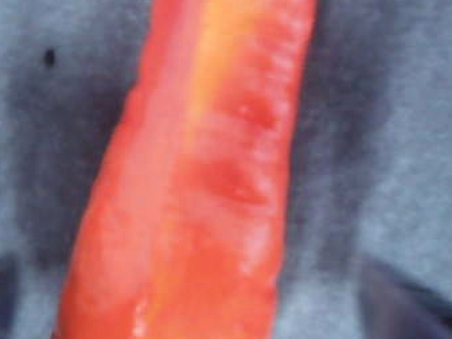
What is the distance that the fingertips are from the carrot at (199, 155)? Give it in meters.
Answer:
0.037
